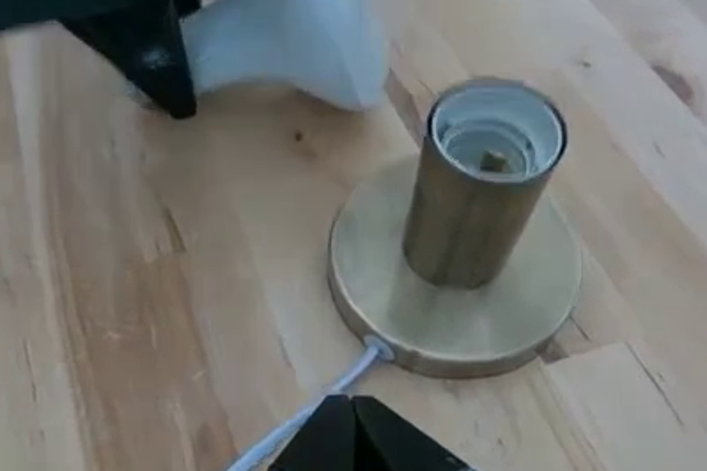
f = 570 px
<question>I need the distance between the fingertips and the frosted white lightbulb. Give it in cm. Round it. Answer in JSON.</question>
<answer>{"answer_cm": 18}</answer>
